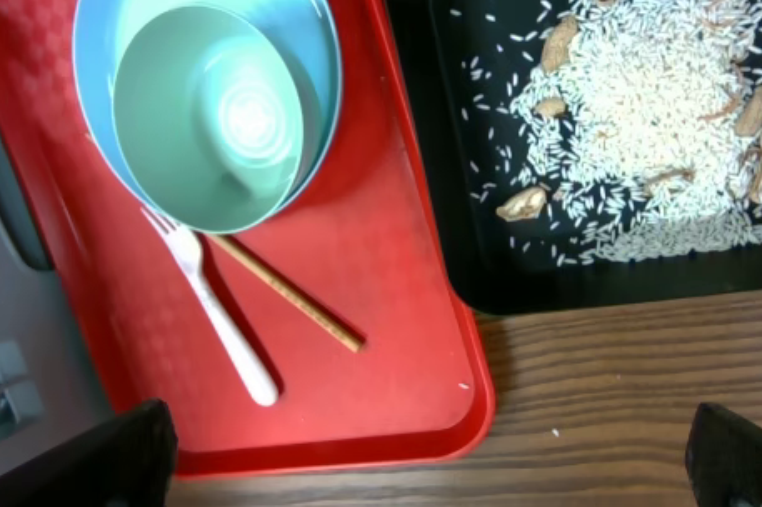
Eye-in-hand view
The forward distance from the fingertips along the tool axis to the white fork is 25.3 centimetres.
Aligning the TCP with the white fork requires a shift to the left.
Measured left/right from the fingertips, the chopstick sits 12.7 centimetres left.
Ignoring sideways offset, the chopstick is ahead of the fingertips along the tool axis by 24.1 centimetres.
